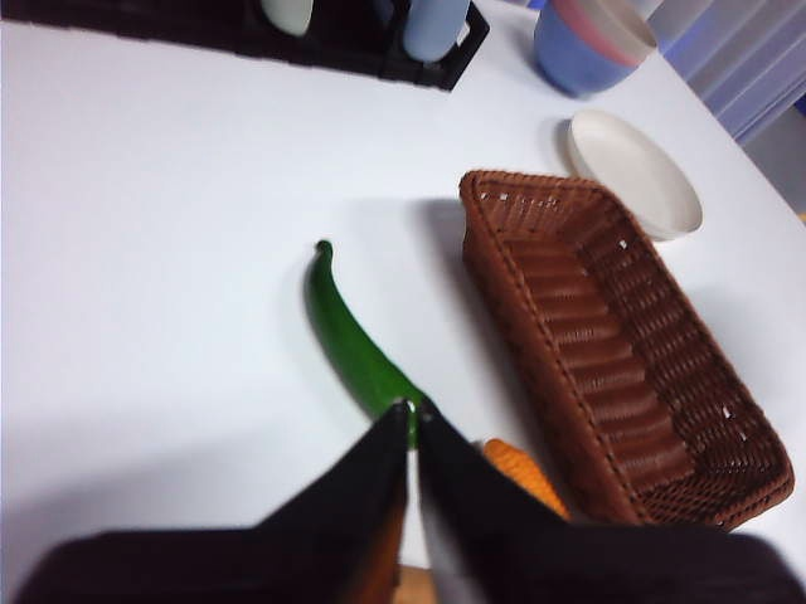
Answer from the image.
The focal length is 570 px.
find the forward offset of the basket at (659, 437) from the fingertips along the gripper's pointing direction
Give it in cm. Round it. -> Close to 26 cm.
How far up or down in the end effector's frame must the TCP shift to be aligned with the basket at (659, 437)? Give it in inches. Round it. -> The gripper should go 7 in down.
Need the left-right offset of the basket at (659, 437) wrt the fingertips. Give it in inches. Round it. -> Probably 7 in right.
